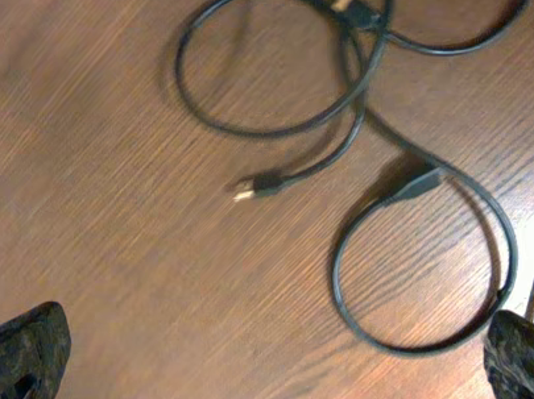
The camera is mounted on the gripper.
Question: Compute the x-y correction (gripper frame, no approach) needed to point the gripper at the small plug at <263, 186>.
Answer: left 0.014 meters and down 0.059 meters

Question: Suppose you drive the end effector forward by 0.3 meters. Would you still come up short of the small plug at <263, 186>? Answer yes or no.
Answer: no

